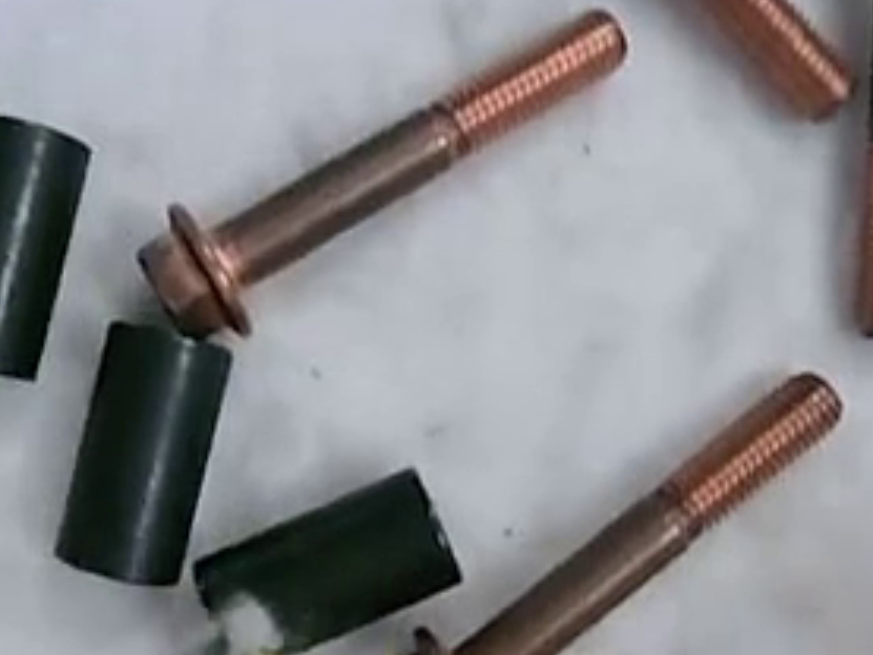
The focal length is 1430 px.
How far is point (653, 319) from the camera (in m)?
0.190
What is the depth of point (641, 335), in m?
0.190
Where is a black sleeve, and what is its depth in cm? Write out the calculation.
Position in the image: (329, 562)
Endpoints: (254, 604), (439, 523)
Size in pixels = sqrt((439 - 254)**2 + (604 - 523)**2) = 202 px
True size ~ 2.5 cm
Distance from the camera = focal length * true size / size in pixels = 1430 * 2.5 / 202 = 17.7 cm
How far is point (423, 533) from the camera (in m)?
0.177
